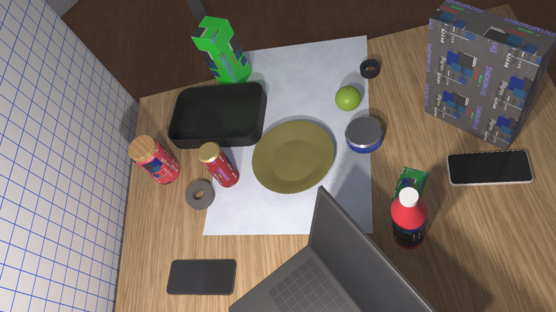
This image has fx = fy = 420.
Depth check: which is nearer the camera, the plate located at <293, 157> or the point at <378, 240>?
The point at <378, 240>.
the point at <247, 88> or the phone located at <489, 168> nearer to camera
The phone located at <489, 168>.
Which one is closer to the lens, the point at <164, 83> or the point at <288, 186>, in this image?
The point at <288, 186>.
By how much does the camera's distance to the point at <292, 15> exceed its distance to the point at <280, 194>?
130.7 centimeters.
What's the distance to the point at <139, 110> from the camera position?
121.7 centimeters.
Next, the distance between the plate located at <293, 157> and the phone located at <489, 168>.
42.0 centimeters.
